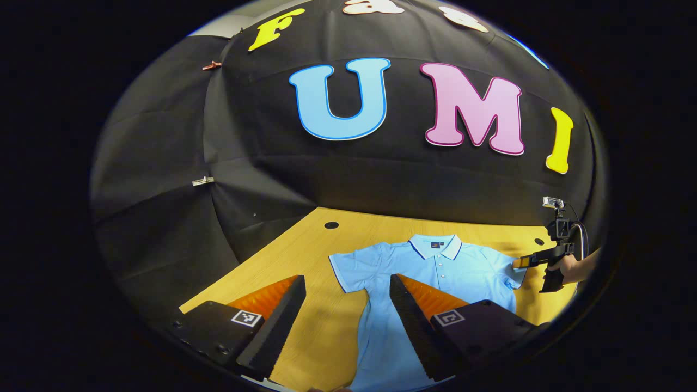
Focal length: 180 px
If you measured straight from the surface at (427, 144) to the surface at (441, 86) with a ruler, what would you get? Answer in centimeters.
20.7 cm
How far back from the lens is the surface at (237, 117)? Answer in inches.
21.9 in
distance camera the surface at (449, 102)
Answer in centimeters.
34.6 cm
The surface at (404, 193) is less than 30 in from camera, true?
yep
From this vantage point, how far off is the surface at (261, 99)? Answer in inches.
19.7 in
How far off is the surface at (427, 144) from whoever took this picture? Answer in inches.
17.3 in
